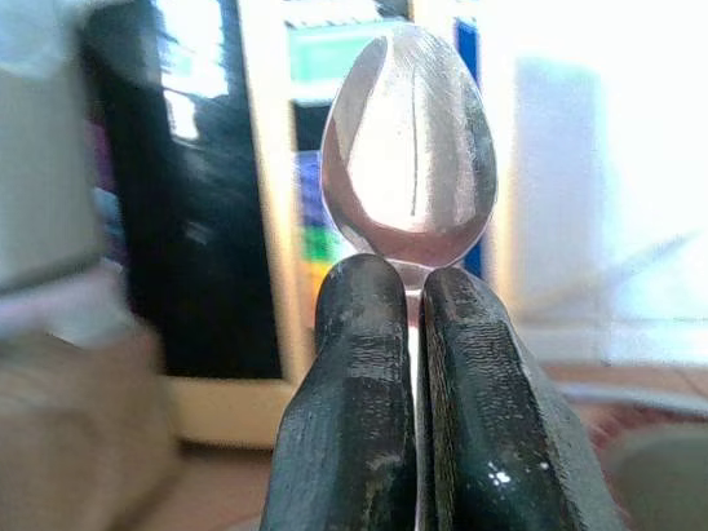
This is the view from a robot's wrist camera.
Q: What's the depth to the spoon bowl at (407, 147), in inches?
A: 4.4 in
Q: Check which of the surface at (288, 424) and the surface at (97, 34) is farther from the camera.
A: the surface at (97, 34)
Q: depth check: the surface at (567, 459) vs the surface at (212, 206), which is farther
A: the surface at (212, 206)
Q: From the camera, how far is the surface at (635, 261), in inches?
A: 17.0 in
